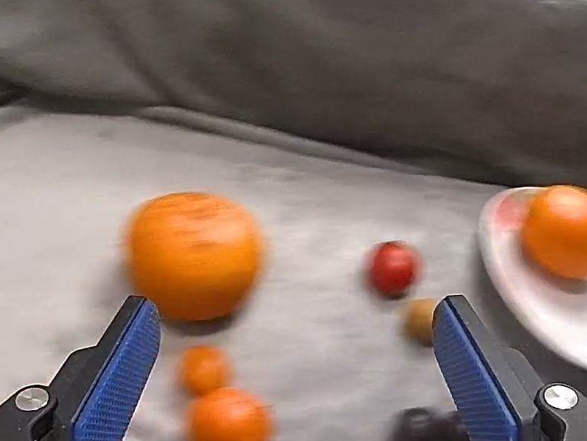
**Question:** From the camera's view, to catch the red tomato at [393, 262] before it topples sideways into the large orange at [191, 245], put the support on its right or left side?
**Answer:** left

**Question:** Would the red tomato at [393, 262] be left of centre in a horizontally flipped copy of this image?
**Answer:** yes

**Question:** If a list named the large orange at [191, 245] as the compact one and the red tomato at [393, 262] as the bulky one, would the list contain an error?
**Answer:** yes

